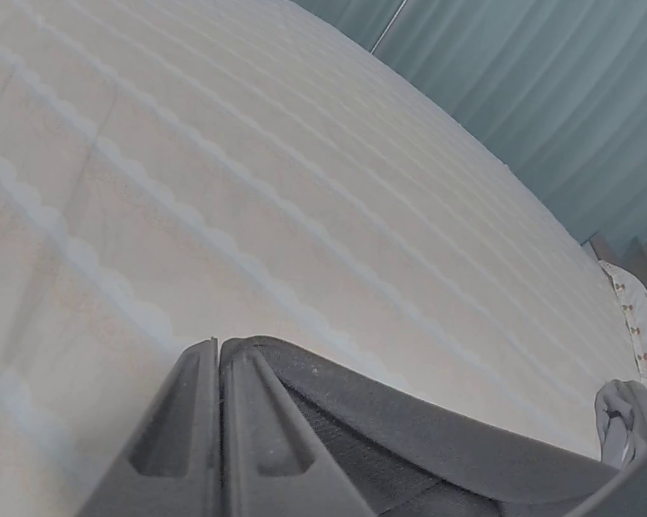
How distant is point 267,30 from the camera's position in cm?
56.1

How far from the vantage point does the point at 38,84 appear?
0.18m

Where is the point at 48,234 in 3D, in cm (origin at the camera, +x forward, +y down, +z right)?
(14.5, -0.7, -15.4)

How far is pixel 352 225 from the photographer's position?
0.33 metres

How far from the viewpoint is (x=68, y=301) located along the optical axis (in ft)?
0.46

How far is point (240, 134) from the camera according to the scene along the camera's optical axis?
302 millimetres

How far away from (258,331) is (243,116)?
23.4 centimetres

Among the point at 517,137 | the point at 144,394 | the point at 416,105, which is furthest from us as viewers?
the point at 517,137

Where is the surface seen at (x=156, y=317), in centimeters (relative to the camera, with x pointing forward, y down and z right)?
(16.9, 3.6, -9.0)

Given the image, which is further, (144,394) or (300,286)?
(300,286)

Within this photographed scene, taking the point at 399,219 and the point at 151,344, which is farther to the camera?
the point at 399,219

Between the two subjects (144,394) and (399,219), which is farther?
(399,219)

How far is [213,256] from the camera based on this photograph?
213 millimetres

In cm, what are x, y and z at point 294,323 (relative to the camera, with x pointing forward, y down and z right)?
(22.6, 4.4, -1.9)

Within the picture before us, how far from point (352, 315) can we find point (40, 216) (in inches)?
9.01

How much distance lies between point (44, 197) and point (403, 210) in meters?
0.37

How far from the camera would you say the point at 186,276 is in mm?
193

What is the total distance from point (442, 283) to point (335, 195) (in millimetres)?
151

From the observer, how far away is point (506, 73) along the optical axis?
3.643ft

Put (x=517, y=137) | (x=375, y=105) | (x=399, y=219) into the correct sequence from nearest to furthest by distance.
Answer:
(x=399, y=219)
(x=375, y=105)
(x=517, y=137)

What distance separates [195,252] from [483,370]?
299mm

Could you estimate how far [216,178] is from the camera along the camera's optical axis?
0.824ft

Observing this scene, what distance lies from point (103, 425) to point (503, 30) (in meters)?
1.48
